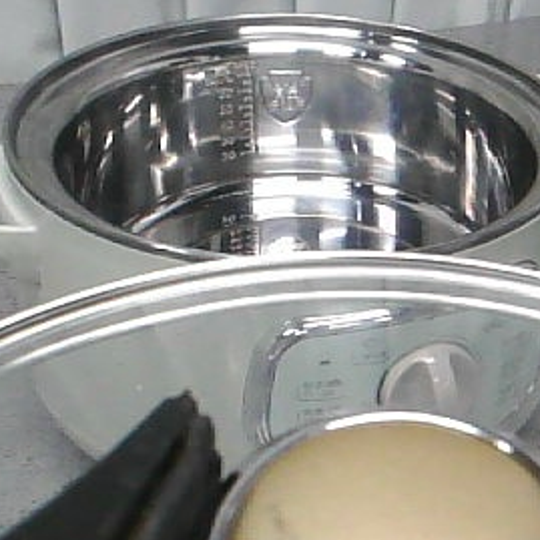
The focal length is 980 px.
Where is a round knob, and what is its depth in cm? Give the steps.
Position in the image: (438, 376)
Edges: (386, 371), (478, 381)
Apparent size = √((478 - 386)² + (381 - 371)²) = 93 px
Real size ≈ 2.9 cm
Depth = focal length × real size / apparent size = 980 × 2.9 / 93 = 30.6 cm
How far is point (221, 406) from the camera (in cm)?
25.3
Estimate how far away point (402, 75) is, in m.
0.502
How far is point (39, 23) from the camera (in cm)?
72.3
